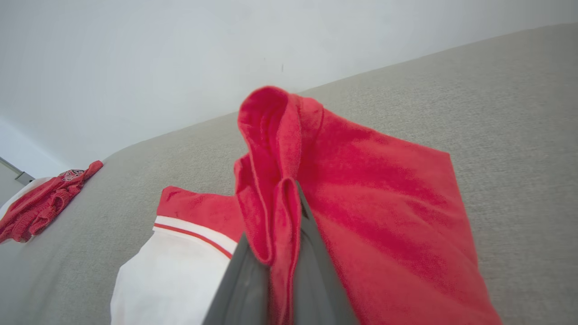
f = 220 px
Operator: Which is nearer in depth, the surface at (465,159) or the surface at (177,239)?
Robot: the surface at (465,159)
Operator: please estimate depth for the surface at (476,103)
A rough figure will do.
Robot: 219 millimeters
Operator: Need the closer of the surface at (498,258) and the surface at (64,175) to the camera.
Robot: the surface at (498,258)
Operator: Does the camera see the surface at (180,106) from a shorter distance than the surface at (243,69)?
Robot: no
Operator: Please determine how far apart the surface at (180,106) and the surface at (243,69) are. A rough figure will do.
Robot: 244 millimeters
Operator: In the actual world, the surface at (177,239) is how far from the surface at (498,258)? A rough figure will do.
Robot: 266 millimeters
